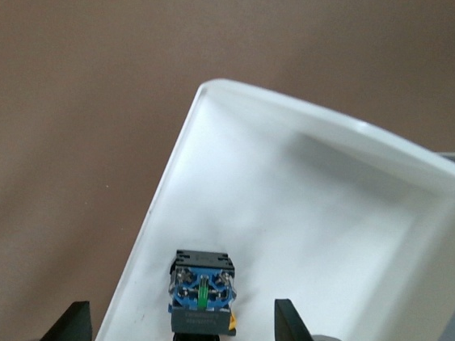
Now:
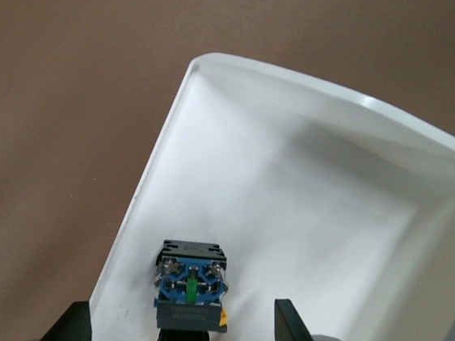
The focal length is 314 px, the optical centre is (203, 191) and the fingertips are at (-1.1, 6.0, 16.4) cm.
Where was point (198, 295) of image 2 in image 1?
[209, 301]
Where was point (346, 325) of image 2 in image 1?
[349, 326]
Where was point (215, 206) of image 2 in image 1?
[223, 218]
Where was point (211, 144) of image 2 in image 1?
[219, 161]
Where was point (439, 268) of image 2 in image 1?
[437, 272]
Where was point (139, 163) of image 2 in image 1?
[150, 171]
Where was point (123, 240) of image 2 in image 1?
[139, 250]
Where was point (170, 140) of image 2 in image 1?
[181, 158]
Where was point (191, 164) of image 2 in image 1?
[201, 180]
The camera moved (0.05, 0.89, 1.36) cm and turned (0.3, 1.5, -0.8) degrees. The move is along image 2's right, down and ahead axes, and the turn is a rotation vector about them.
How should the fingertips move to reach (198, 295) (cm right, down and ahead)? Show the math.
Match in image 1: (209, 301)
Lens distortion: small
Corrected for the turn = (209, 301) rotated by (-0.3, -1.5, 0.8) degrees = (199, 303)
Disparity in y = 303 - 295 = 8 px, too small to triangulate
Depth ≈ 15.7 cm
Right of the camera = (x - centre x) × depth / focal length = (198 - 203) × 15.7 / 314 = -0.2 cm
Down from the camera = (y - centre y) × depth / focal length = (295 - 191) × 15.7 / 314 = 5.2 cm
From the fingertips = (right, down, depth) - fingertips = (-0.2, 5.2, 15.7) - (-1.1, 6.0, 16.4) = (0.9, -0.8, -0.7) cm
Would closing now pinch that exact spot? yes
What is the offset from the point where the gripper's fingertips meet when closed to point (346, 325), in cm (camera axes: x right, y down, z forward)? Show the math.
Match in image 1: (349, 326)
Lens distortion: small
Corrected for the turn = (349, 326) rotated by (-0.3, -1.5, 0.8) degrees = (338, 328)
Disparity in x = 338 - 346 = -8 px, too small to triangulate
Depth ≈ 19.9 cm
Right of the camera ≈ 9.2 cm
Down from the camera ≈ 8.6 cm
From the fingertips = (right, down, depth) - fingertips = (9.2, 8.6, 19.9) - (-1.1, 6.0, 16.4) = (10.3, 2.6, 3.5) cm
Would closing now pinch that exact spot? no
